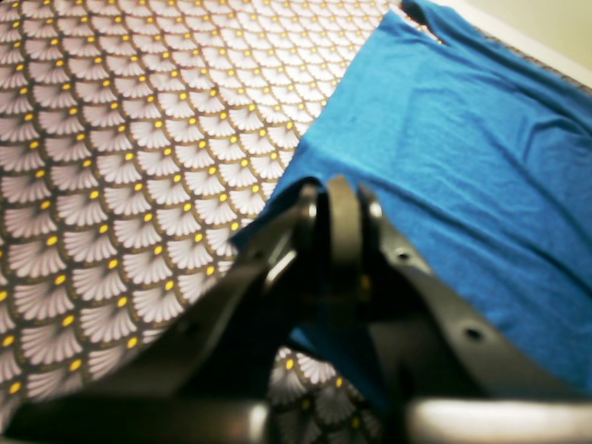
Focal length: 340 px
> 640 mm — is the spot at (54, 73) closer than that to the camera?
Yes
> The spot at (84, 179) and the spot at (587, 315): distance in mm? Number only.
470
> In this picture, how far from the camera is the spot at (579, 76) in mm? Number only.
561
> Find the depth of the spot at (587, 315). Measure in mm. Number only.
308
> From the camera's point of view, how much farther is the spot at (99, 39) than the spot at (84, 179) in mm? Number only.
71
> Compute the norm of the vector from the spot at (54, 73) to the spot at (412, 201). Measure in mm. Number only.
337
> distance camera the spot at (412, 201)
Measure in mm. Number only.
318
